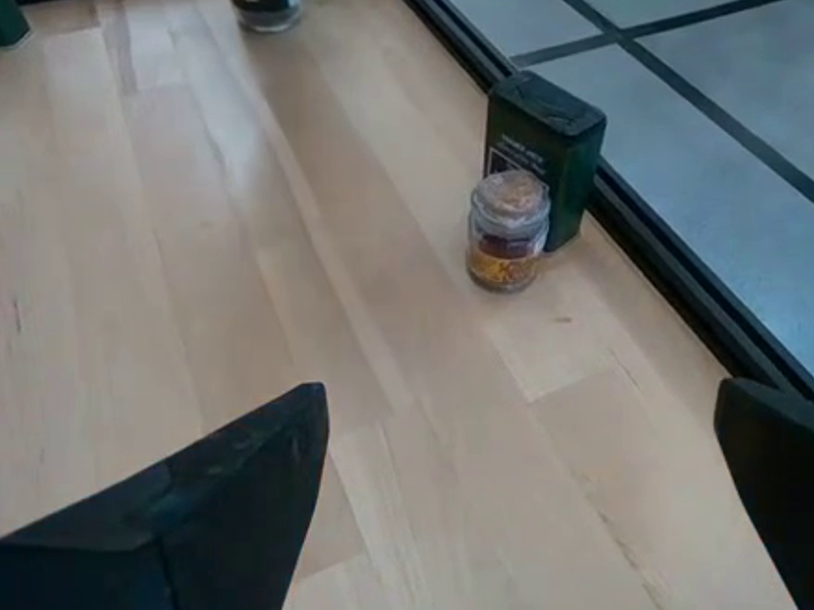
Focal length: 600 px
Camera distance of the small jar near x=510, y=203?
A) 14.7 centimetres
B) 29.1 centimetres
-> B)
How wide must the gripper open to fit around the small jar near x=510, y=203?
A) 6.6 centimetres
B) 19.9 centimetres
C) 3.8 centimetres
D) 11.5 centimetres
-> C)
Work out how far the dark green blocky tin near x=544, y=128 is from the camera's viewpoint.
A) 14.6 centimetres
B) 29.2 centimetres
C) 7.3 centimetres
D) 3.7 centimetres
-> B)
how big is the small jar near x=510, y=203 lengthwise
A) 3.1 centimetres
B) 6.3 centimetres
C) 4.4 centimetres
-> B)
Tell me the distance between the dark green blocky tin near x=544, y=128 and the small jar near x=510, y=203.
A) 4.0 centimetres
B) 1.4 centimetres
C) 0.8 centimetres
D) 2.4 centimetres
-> A)
